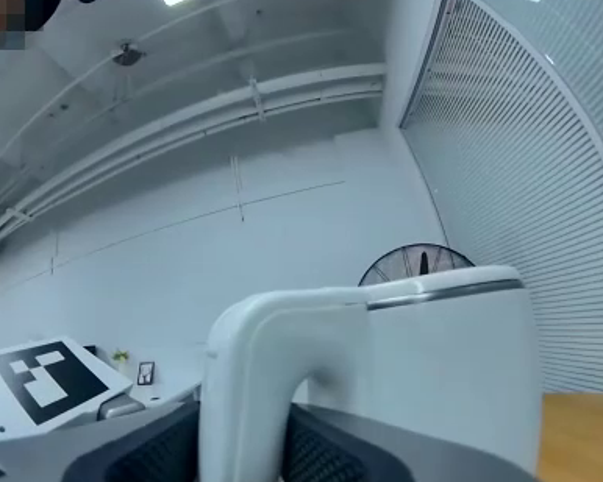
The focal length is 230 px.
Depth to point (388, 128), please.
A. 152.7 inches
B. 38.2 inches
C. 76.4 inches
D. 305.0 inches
C.
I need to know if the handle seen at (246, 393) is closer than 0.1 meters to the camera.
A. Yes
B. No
A.
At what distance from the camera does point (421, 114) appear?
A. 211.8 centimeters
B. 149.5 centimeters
B.
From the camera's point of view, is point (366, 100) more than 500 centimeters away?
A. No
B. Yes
A.
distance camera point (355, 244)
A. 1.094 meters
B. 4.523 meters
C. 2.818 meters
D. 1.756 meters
D.
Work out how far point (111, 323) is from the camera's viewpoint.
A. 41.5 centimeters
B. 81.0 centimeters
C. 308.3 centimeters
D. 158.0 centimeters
D.
